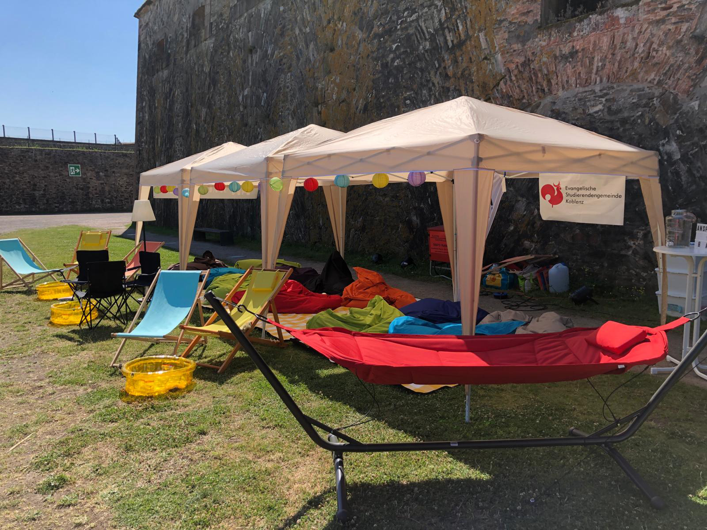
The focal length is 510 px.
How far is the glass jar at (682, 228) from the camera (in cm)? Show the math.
Edges: (680, 209), (680, 247)
Physical span: about 31.6 cm
Apparent span = 247 - 209 = 38 px
Depth = focal length * physical span / apparent span = 510 * 31.6 / 38 = 424.1 cm
